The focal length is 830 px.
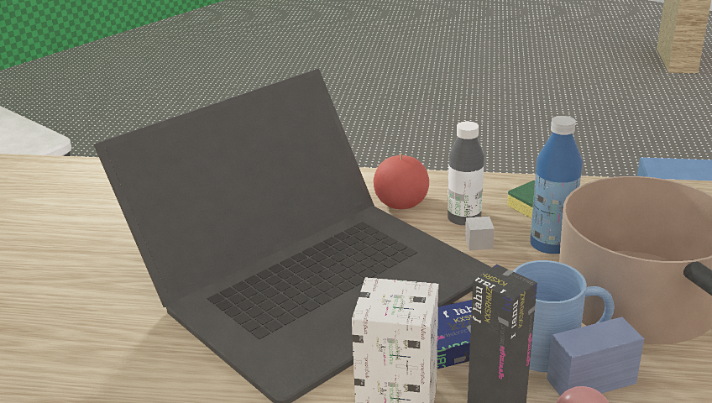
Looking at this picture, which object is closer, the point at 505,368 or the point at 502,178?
the point at 505,368

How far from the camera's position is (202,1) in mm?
4543

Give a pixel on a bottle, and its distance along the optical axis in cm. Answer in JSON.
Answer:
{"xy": [465, 175], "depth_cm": 116.0}

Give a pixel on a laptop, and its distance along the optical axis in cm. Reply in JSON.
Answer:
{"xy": [268, 232], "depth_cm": 113.1}

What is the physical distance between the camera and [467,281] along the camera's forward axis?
106.0cm

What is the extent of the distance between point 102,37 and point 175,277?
11.099 feet

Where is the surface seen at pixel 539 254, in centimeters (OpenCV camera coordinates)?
(24.8, 7.2, 112.9)

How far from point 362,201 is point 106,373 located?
1.470 feet

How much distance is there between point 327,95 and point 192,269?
0.333 meters

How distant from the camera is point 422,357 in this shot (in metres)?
0.802

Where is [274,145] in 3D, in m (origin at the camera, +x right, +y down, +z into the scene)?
(-0.112, -0.077, 1.157)

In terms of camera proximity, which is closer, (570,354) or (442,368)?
(570,354)

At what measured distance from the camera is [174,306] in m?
1.034

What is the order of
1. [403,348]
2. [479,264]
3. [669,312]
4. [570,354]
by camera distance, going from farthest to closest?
[479,264] > [669,312] > [570,354] > [403,348]

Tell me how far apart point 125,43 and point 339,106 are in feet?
4.458

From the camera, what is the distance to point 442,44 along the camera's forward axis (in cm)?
390.5

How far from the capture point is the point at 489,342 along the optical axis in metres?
0.772

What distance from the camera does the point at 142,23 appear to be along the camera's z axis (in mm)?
4290

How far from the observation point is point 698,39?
3408 mm
